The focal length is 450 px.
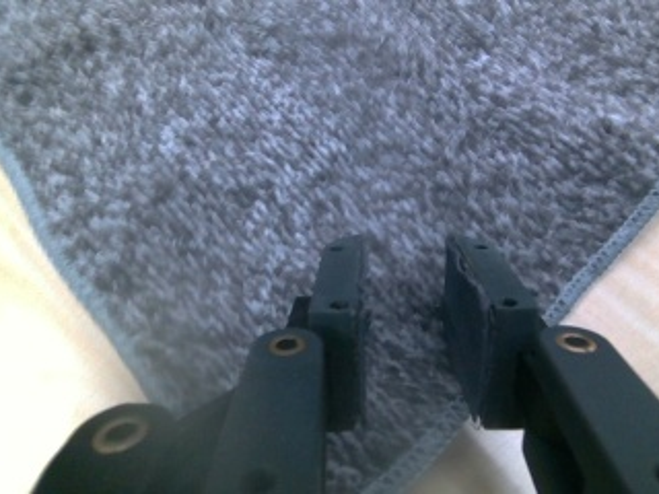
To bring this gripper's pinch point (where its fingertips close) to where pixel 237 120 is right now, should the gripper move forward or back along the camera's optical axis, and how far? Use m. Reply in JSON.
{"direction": "forward", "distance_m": 0.019}

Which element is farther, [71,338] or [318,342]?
[71,338]

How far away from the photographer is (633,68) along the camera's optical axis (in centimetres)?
13.3

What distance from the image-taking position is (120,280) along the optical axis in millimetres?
101

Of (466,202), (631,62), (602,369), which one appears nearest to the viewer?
(602,369)

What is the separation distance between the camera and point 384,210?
0.356ft

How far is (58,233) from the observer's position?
0.357 feet

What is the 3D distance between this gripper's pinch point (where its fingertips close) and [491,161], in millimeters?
38

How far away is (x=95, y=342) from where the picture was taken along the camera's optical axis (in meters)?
0.111

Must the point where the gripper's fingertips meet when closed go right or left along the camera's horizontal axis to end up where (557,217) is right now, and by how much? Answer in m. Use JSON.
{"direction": "right", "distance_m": 0.037}

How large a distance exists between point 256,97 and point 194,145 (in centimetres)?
2.5

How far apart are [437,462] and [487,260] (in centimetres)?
3.9

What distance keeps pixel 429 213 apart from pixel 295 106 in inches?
2.15

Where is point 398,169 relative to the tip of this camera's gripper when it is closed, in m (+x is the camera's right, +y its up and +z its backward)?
(0.000, 0.026, -0.004)

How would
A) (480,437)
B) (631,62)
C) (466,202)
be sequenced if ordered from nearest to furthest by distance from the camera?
(480,437), (466,202), (631,62)

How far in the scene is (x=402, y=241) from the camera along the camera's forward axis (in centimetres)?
10.2

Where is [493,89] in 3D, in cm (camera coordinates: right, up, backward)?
(4.9, 4.7, -12.9)

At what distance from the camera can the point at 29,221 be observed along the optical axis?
0.396ft

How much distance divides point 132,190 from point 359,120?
63mm

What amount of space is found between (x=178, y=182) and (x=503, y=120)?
8.9 centimetres

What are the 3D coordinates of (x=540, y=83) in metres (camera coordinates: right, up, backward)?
(0.064, 0.049, -0.129)

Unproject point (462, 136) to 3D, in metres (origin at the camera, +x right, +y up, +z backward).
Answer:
(0.036, 0.030, -0.120)

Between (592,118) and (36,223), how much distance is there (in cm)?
15.0

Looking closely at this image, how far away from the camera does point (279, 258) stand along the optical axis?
10.2 centimetres

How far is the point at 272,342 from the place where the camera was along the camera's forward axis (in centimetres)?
7.0

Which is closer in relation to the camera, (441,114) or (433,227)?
(433,227)
